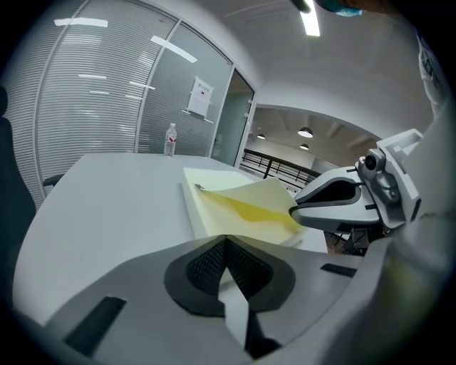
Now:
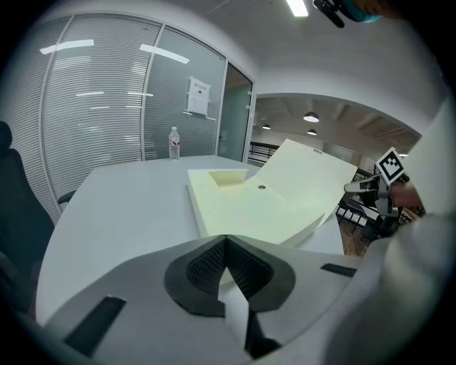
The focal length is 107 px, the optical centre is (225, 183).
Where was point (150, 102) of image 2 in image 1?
[152, 95]
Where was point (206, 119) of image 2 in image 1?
[205, 121]
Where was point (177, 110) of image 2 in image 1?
[176, 107]
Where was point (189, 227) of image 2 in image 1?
[183, 228]
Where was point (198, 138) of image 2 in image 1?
[194, 138]
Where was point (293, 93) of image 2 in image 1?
[292, 108]
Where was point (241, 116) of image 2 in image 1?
[239, 123]
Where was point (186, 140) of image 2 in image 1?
[181, 139]
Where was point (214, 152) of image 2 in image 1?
[208, 154]
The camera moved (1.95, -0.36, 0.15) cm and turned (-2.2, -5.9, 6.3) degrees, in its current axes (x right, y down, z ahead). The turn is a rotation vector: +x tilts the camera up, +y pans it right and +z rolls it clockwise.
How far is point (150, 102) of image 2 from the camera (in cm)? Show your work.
Match in image 1: (152, 95)
Lens distortion: too large to triangulate
Depth ~ 80.6 cm
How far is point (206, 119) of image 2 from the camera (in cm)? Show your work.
Match in image 1: (205, 121)
Lens distortion: too large to triangulate
Depth ~ 138.2 cm
